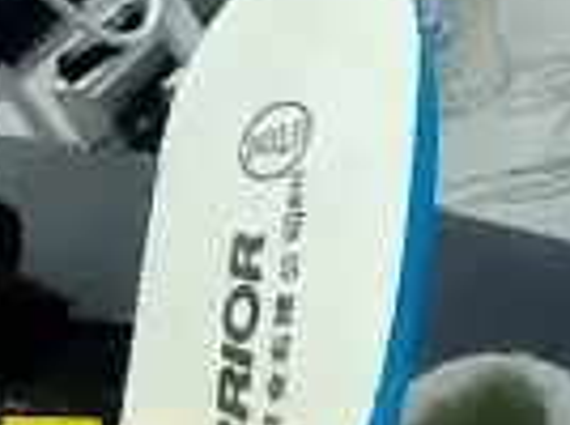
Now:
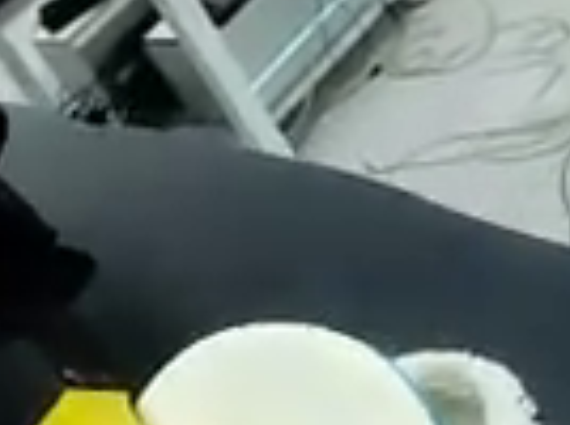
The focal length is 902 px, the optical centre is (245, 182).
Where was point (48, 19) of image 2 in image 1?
[66, 69]
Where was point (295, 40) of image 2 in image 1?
hidden
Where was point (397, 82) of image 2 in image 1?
hidden
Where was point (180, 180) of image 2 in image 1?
hidden
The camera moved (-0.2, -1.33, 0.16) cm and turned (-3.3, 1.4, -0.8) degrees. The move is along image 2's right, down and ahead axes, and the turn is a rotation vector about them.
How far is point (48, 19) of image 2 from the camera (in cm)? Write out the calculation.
In image 1: (66, 69)
Lens distortion: small
Without the rotation = (66, 69) rotated by (3.3, -1.4, 0.8) degrees = (43, 12)
Disparity in y = 12 − 19 = -7 px, too small to triangulate
Estimated depth ≈ 217.6 cm
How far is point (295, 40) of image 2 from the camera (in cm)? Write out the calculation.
In image 1: hidden, so can't triangulate
Estimated depth ≈ 179.0 cm
